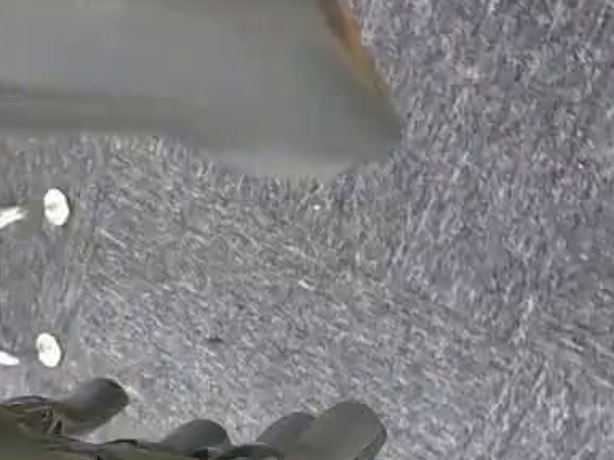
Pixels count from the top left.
Tell me how far into the scene pixel 534,288 sits, measured from the camera.
Answer:
24.6 inches from the camera.
Find the distance between pixel 571,345 and the camera.
Answer:
That's 24.4 inches.
Would pixel 547,178 be farther from the viewpoint than pixel 315,334?
Answer:
No
Guess how far pixel 515,414 is from the lens.
Answer:
The camera is 25.6 inches from pixel 515,414.
